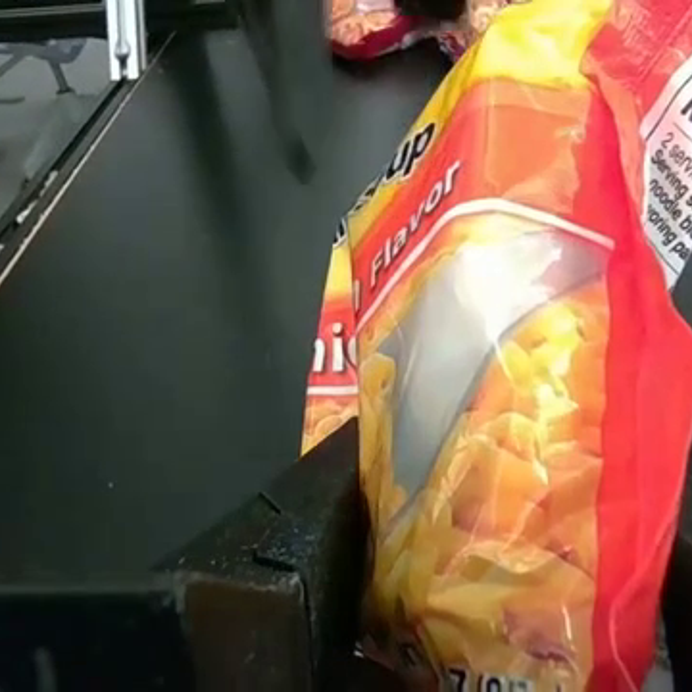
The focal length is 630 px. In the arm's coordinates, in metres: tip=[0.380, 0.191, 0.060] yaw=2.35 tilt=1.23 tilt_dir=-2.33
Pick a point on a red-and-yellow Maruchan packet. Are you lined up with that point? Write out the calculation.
Red-and-yellow Maruchan packet: at (529, 218)
Where the gripper would land if lowered straight down: (482, 454)
Error right in the picture ≈ 0.007 m
Error up in the picture ≈ -0.003 m
Picture right, in the arm's axes = (cos(yaw), sin(yaw)) = (cos(2.35), sin(2.35)) = (-0.703, 0.711)
Picture up, in the arm's axes = (-sin(yaw), cos(yaw)) = (-0.711, -0.703)
Move = error right × picture right + error up × picture up = 0.007 × (-0.703, 0.711) + (-0.003) × (-0.711, -0.703) = (-0.003, 0.007) m
Goal = tip + move = (0.380, 0.191) + (-0.003, 0.007) = (0.377, 0.198) m
Distance to move = √((-0.003)² + 0.007²) = 0.008 m
Lined up (within 0.02 m)? 0.008 < 0.02, so yes
